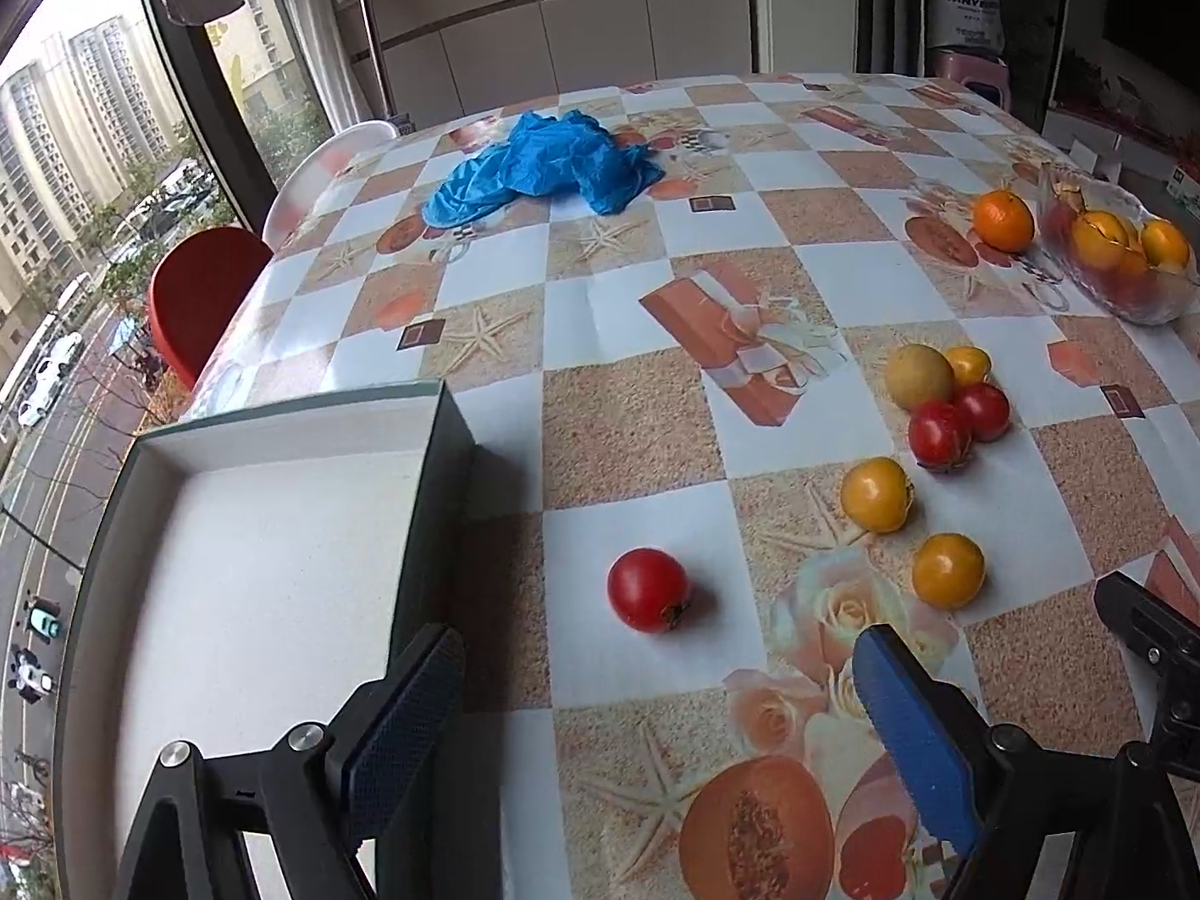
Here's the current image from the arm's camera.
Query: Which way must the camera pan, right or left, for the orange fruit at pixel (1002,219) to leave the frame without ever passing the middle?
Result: Left.
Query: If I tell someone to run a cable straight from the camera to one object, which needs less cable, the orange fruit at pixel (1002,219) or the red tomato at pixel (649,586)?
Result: The red tomato.
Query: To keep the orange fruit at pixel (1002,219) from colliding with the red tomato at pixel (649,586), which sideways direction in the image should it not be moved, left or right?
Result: Left.
